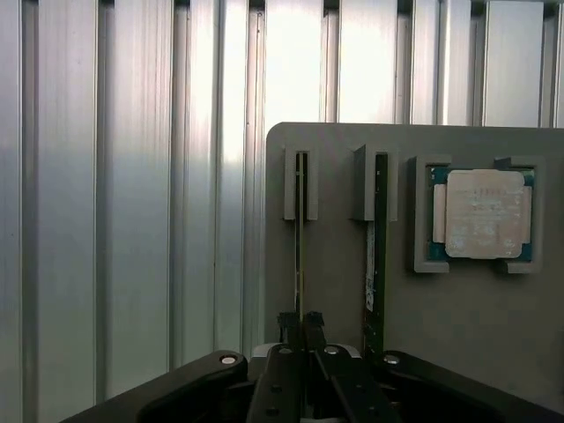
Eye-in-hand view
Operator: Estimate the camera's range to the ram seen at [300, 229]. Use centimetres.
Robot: 15.8 cm
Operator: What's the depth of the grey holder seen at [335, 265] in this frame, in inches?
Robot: 7.0 in
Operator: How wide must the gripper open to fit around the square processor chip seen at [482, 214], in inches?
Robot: 1.6 in
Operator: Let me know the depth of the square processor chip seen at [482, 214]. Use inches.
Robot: 6.5 in
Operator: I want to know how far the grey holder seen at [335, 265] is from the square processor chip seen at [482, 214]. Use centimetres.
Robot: 7.5 cm
